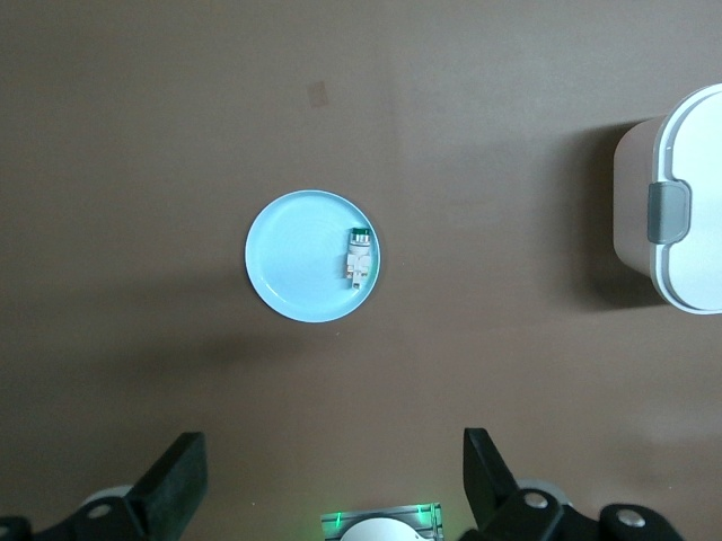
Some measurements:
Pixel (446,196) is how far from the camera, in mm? 596 millimeters
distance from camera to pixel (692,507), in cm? 70 centimeters
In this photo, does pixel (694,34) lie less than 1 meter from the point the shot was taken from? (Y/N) Y
